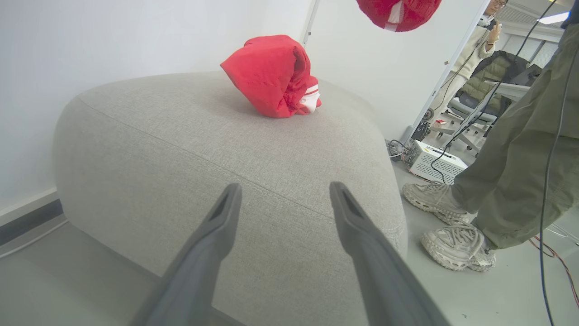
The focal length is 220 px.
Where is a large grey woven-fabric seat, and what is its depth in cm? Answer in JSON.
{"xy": [226, 144], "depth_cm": 28.6}
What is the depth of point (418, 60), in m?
1.252
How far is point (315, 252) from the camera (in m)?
0.251
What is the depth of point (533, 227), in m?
0.592
